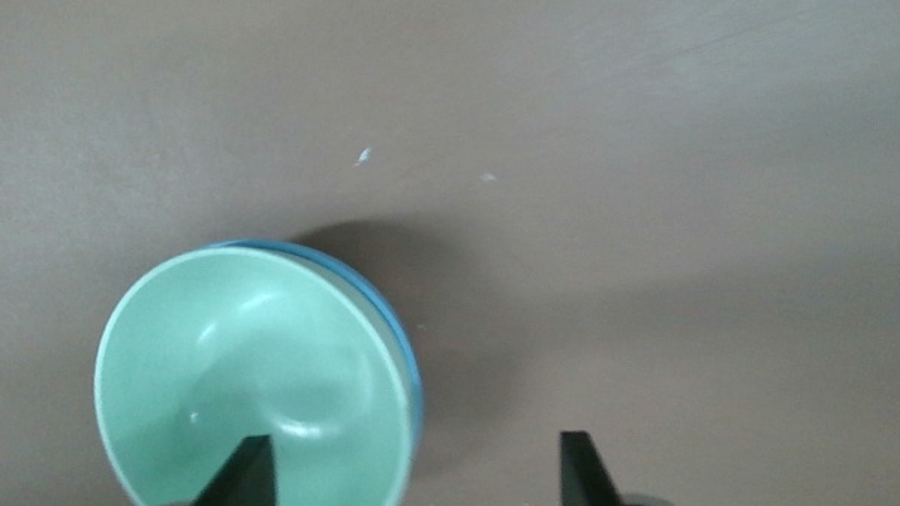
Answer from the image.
<question>Is the bowl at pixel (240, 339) less than 290 mm from where the fingers end? (yes/no)</question>
<answer>Yes.</answer>
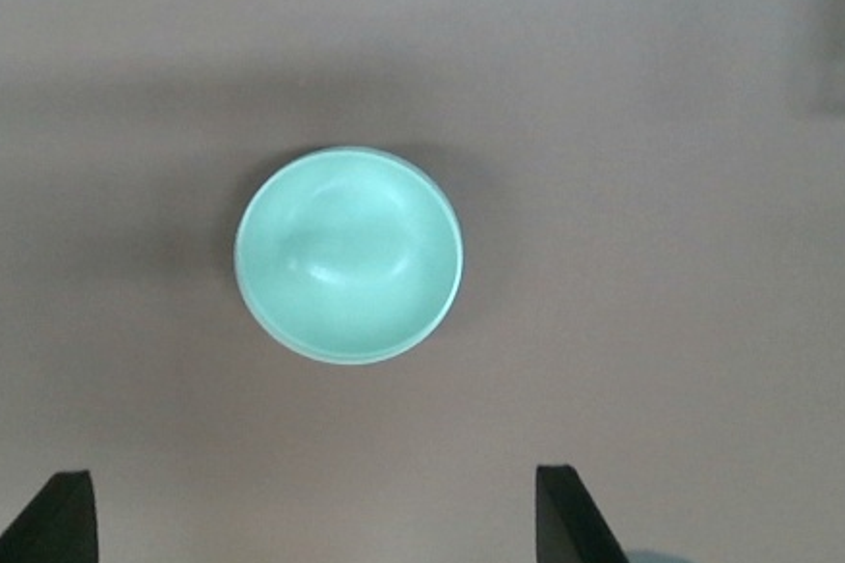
<question>Is the bowl at pixel (350, 243) less than 500 mm from where the fingers end? (yes/no)</question>
<answer>Yes.</answer>
